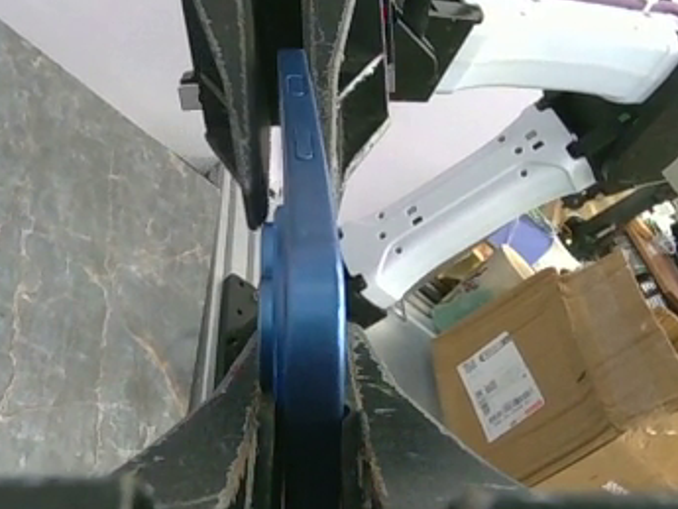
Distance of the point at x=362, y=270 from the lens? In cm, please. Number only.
61.2
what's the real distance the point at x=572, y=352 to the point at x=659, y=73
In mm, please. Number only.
393
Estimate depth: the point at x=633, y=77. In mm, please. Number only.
492
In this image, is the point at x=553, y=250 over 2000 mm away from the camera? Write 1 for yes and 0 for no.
0
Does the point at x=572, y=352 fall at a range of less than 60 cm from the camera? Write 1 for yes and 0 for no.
0
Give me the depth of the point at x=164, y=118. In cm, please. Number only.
85.5
